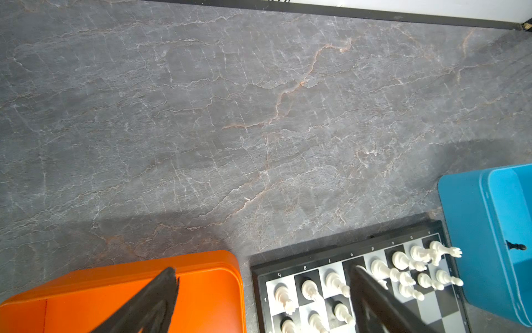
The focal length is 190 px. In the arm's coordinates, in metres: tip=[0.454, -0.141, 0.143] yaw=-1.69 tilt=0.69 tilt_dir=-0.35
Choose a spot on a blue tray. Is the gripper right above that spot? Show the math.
Blue tray: at (466, 230)
Where the gripper would land: (241, 239)
Error right in the picture ≈ 0.316 m
Error up in the picture ≈ 0.005 m
Picture right, in the arm's axes = (cos(yaw), sin(yaw)) = (cos(-1.69), sin(-1.69)) = (-0.119, -0.993)
Picture up, in the arm's axes = (-sin(yaw), cos(yaw)) = (0.993, -0.119)
Move = error right × picture right + error up × picture up = 0.316 × (-0.119, -0.993) + 0.005 × (0.993, -0.119) = (-0.033, -0.314) m
Target = tip + move = (0.454, -0.141) + (-0.033, -0.314) = (0.421, -0.455) m
Distance to move = √((-0.033)² + (-0.314)²) = 0.316 m
Lined up (within 0.02 m)? 0.316 ≥ 0.02, so no
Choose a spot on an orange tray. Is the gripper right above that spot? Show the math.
Orange tray: at (210, 288)
Where the gripper would land: (241, 239)
Error right in the picture ≈ -0.033 m
Error up in the picture ≈ -0.047 m
Picture right, in the arm's axes = (cos(yaw), sin(yaw)) = (cos(-1.69), sin(-1.69)) = (-0.119, -0.993)
Picture up, in the arm's axes = (-sin(yaw), cos(yaw)) = (0.993, -0.119)
Move = error right × picture right + error up × picture up = -0.033 × (-0.119, -0.993) + (-0.047) × (0.993, -0.119) = (-0.043, 0.038) m
Target = tip + move = (0.454, -0.141) + (-0.043, 0.038) = (0.411, -0.103) m
Distance to move = √((-0.043)² + 0.038²) = 0.057 m
Lined up (within 0.02 m)? 0.057 ≥ 0.02, so no
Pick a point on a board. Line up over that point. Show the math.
Board: at (440, 311)
Where the gripper would land: (241, 239)
Error right in the picture ≈ 0.261 m
Error up in the picture ≈ -0.090 m
Picture right, in the arm's axes = (cos(yaw), sin(yaw)) = (cos(-1.69), sin(-1.69)) = (-0.119, -0.993)
Picture up, in the arm's axes = (-sin(yaw), cos(yaw)) = (0.993, -0.119)
Move = error right × picture right + error up × picture up = 0.261 × (-0.119, -0.993) + (-0.090) × (0.993, -0.119) = (-0.120, -0.248) m
Target = tip + move = (0.454, -0.141) + (-0.120, -0.248) = (0.334, -0.389) m
Distance to move = √((-0.120)² + (-0.248)²) = 0.276 m
Lined up to begin with (within 0.02 m)? 0.276 ≥ 0.02, so no
